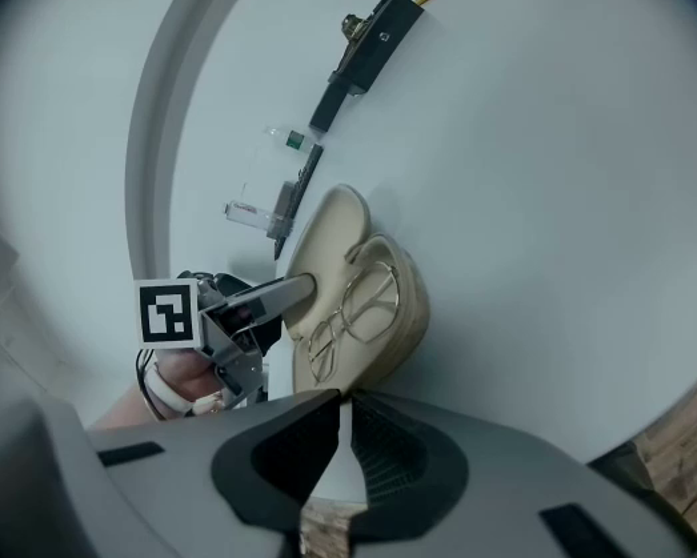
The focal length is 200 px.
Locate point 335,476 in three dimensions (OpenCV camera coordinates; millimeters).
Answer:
(-12, 165, 125)

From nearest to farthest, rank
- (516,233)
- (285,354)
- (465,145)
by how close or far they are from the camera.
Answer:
(516,233), (465,145), (285,354)

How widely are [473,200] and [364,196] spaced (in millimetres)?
141

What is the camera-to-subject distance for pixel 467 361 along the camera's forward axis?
7.5 cm

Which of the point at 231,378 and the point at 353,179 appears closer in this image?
the point at 231,378

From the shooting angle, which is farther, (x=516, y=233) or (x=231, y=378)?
(x=231, y=378)

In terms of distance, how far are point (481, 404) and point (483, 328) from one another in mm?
31

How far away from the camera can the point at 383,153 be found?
0.664 ft

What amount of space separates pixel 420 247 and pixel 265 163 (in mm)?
922

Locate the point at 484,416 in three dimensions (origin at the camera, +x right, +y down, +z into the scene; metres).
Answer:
(0.054, 0.053, 0.060)

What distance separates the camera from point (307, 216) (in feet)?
1.57

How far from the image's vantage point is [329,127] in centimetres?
63.1

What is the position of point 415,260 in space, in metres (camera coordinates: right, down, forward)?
(0.044, -0.013, 0.129)

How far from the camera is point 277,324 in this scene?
10.40 inches

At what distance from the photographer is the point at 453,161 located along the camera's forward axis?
0.359 feet

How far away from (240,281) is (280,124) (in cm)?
79.6

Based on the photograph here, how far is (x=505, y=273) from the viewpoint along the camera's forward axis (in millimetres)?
70

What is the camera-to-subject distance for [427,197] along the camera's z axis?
125 millimetres

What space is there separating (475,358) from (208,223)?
1.15 m

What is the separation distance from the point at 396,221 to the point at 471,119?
0.294 ft

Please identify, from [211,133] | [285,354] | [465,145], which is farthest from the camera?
[211,133]

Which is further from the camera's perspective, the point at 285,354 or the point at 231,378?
the point at 285,354

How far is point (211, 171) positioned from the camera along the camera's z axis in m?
0.74
